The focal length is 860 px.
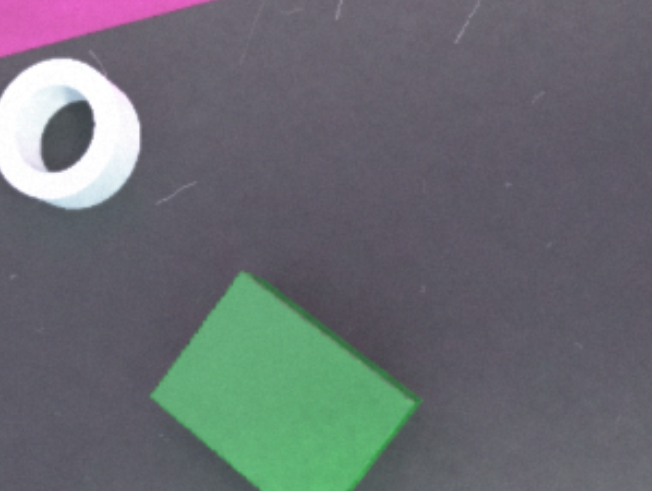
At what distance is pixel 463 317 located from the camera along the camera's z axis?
282mm

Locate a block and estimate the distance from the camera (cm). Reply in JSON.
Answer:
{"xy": [284, 400], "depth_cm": 25.6}

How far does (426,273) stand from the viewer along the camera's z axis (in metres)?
0.29

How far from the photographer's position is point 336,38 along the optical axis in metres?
0.30

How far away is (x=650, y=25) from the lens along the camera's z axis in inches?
11.26

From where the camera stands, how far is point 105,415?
29.8 centimetres

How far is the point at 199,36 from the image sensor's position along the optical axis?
31.3 cm

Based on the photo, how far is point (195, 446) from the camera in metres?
0.29

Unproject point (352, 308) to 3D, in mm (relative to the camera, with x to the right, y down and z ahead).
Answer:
(8, 21, 289)

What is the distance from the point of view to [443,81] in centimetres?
29.5
